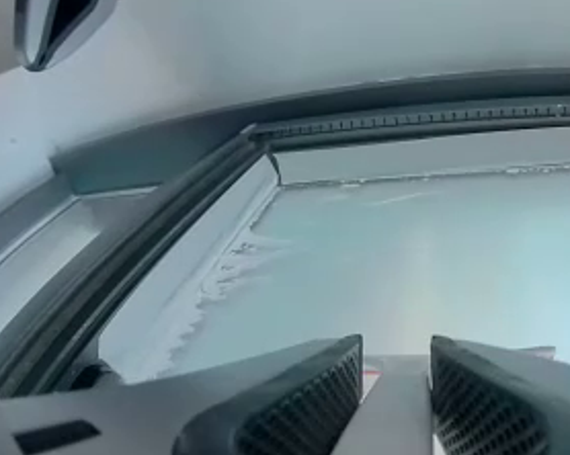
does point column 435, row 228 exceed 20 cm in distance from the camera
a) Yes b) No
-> a)
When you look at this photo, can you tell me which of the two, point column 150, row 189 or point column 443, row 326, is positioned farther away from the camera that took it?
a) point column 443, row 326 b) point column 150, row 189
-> b)
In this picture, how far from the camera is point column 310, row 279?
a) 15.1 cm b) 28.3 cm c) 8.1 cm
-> b)
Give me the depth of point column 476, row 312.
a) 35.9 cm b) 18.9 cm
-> b)
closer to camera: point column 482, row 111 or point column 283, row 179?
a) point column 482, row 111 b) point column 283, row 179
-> a)
